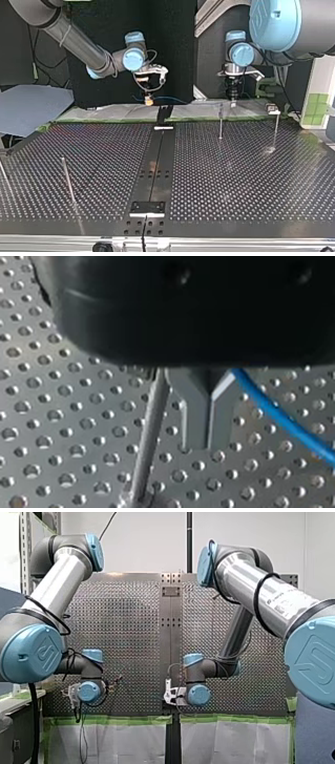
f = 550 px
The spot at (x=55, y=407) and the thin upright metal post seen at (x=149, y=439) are 3.9 inches apart.
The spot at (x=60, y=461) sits 12.1 inches from the camera.
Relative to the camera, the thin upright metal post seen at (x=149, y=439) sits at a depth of 9.9 inches.
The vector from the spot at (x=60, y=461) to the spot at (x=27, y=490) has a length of 1.0 inches.
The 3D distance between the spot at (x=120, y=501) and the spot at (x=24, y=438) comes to 2.6 inches.
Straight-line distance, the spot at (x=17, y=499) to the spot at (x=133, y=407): 3.6 inches.
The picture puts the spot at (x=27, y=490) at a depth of 11.5 inches.
